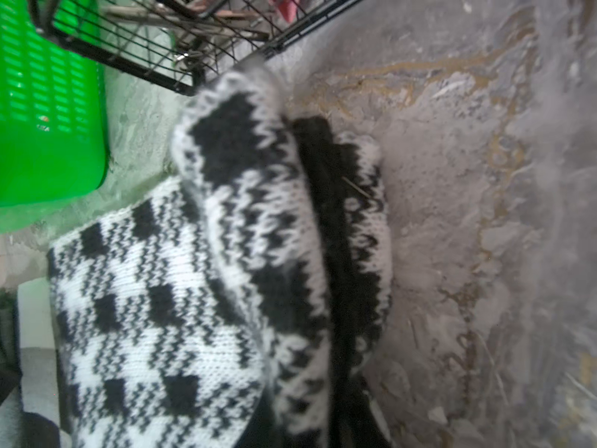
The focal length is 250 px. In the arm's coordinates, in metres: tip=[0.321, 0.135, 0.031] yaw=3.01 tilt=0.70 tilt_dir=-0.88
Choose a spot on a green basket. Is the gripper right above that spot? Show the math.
Green basket: at (38, 153)
Where the gripper would land: (341, 341)
Offset right in the image ≈ -0.238 m
Offset up in the image ≈ 0.100 m
Image right, in the arm's axes = (cos(yaw), sin(yaw)) = (cos(3.01), sin(3.01)) = (-0.991, 0.131)
Image up, in the arm's axes = (-sin(yaw), cos(yaw)) = (-0.131, -0.991)
Move = offset right × image right + offset up × image up = -0.238 × (-0.991, 0.131) + 0.100 × (-0.131, -0.991) = (0.223, -0.130) m
Target = tip + move = (0.321, 0.135) + (0.223, -0.130) = (0.544, 0.005) m
Distance to move = √(0.223² + (-0.130)²) = 0.258 m
Lined up (within 0.02 m)? 0.258 ≥ 0.02, so no
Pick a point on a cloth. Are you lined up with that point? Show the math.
Cloth: at (180, 377)
Where the gripper would land: (341, 341)
Offset right in the image ≈ -0.072 m
Offset up in the image ≈ -0.022 m
Image right, in the arm's axes = (cos(yaw), sin(yaw)) = (cos(3.01), sin(3.01)) = (-0.991, 0.131)
Image up, in the arm's axes = (-sin(yaw), cos(yaw)) = (-0.131, -0.991)
Move = offset right × image right + offset up × image up = -0.072 × (-0.991, 0.131) + (-0.022) × (-0.131, -0.991) = (0.074, 0.012) m
Target = tip + move = (0.321, 0.135) + (0.074, 0.012) = (0.395, 0.147) m
Distance to move = √(0.074² + 0.012²) = 0.075 m
Lined up (within 0.02 m)? 0.075 ≥ 0.02, so no
